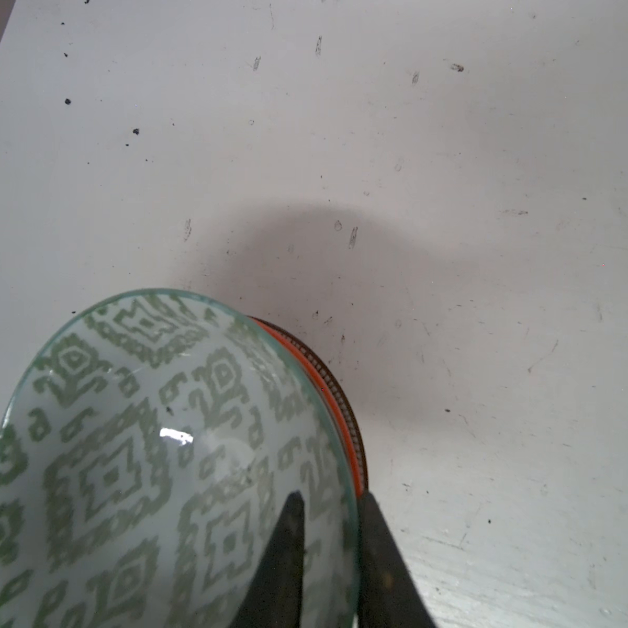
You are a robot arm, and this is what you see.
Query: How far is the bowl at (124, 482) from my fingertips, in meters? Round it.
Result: Around 0.08m.
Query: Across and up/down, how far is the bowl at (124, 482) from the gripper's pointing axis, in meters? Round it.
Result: Left: 0.07m, then down: 0.02m.
